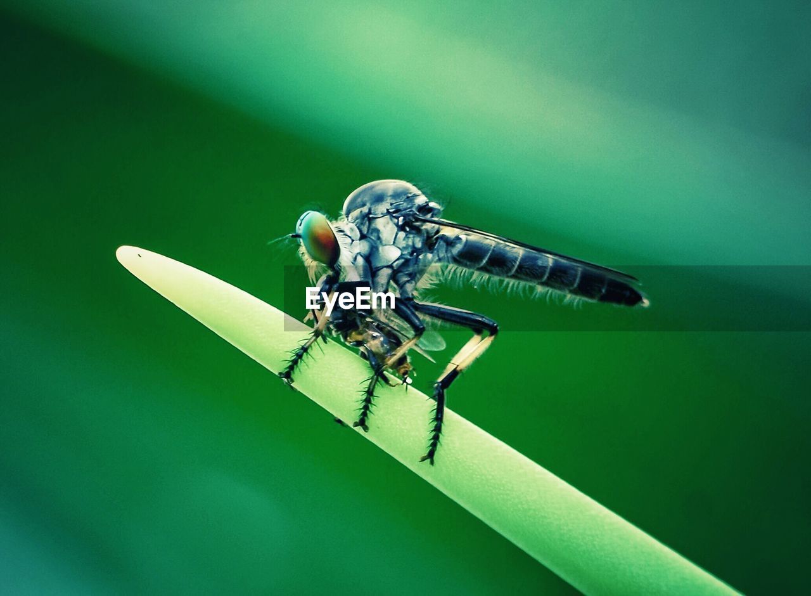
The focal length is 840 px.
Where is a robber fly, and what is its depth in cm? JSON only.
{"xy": [410, 265], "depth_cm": 4.4}
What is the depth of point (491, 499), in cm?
2.4
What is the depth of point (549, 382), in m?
0.04
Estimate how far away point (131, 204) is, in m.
0.04
